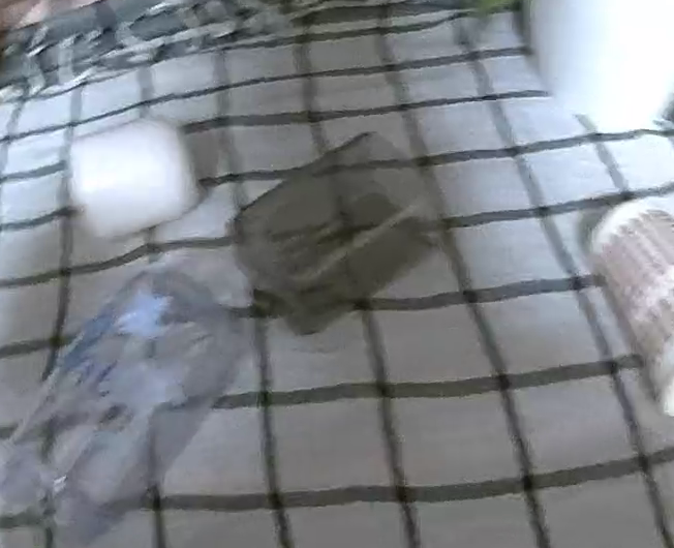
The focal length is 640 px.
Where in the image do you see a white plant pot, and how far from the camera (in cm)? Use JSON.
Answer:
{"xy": [622, 17], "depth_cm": 33.1}

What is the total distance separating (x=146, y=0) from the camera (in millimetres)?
486

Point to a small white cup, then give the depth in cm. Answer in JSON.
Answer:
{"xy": [127, 177], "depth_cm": 34.3}

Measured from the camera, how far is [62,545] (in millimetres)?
271

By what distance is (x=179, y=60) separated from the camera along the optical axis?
1.609 feet

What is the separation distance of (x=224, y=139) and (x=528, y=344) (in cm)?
24.4

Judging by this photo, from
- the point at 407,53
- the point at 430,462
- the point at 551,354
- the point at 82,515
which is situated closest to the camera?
the point at 82,515

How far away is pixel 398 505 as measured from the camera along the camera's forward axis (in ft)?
0.892

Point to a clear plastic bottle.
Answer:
[127, 387]

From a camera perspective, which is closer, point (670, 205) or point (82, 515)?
point (82, 515)

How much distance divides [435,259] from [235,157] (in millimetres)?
153

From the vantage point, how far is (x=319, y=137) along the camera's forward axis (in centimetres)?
41.9

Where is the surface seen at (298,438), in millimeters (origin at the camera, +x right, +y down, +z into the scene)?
(-18, 78, 296)

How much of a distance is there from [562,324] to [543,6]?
209 mm

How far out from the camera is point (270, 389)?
1.026ft

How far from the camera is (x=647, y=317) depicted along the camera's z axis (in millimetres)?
271

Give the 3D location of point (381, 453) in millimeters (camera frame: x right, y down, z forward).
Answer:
(22, 83, 287)

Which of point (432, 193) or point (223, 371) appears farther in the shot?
point (432, 193)

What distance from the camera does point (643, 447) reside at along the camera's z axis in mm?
276

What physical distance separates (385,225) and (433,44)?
238 millimetres
